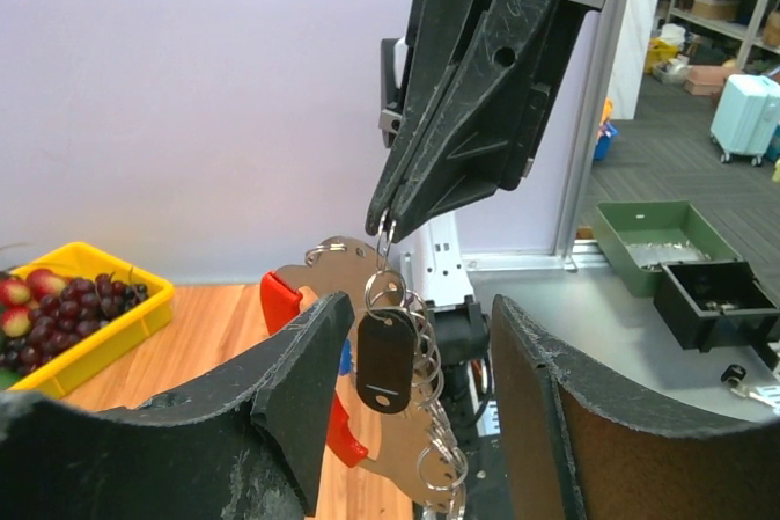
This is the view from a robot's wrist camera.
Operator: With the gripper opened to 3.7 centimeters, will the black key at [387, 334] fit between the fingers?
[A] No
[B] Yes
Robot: B
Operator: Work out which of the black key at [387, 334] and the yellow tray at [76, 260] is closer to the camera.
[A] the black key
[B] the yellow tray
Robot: A
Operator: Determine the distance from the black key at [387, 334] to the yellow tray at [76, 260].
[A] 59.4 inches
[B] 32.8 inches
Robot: B
